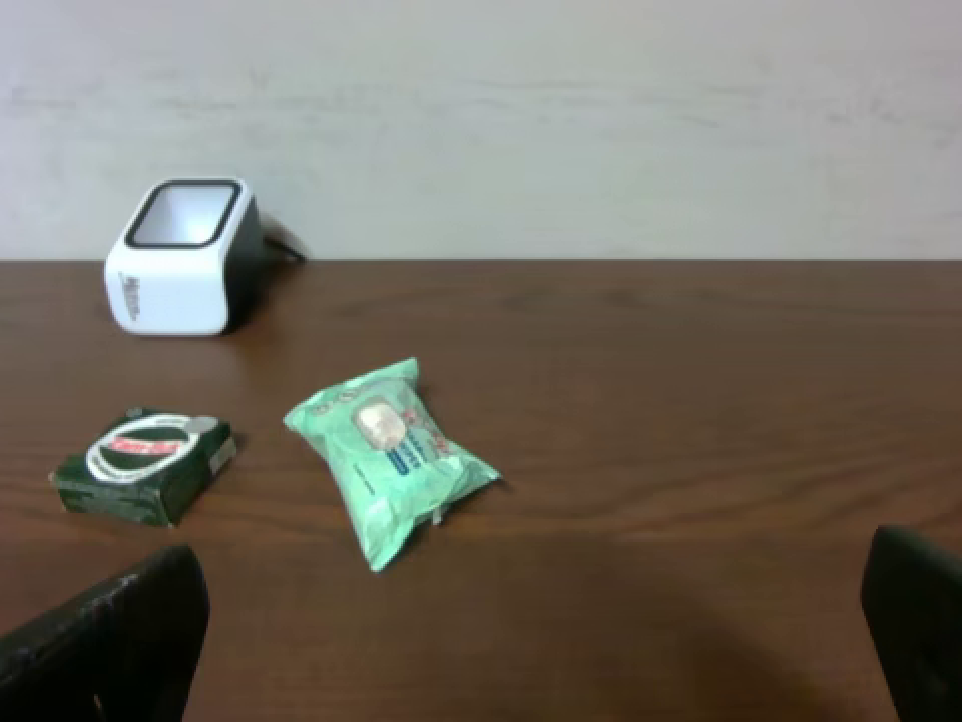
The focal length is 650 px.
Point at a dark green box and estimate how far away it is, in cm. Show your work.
Pixel: (135, 480)
Opposite edges: (71, 456), (214, 475)
Size in pixels = √((214 - 71)² + (475 - 456)²) = 144 px
Actual size ≈ 7.0 cm
Distance = focal length · actual size / size in pixels = 650 · 7.0 / 144 = 31.6 cm
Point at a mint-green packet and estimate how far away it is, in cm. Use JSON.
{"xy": [401, 470], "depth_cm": 31.4}
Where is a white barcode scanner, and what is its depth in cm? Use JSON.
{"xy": [185, 261], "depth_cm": 46.0}
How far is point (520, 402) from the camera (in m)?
0.415
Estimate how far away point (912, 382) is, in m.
0.437
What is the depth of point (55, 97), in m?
0.535
